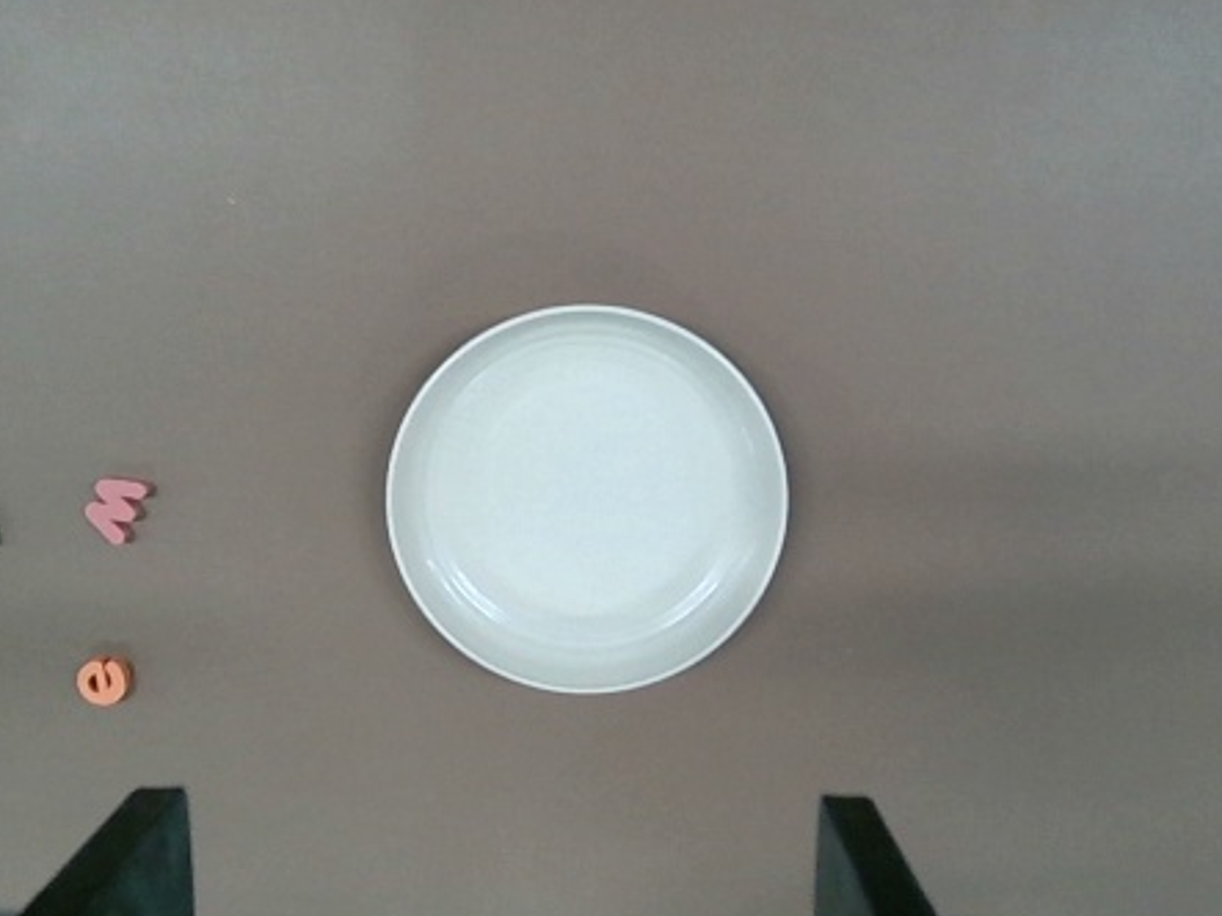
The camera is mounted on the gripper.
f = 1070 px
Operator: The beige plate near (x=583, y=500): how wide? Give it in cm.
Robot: Roughly 20.0 centimeters.
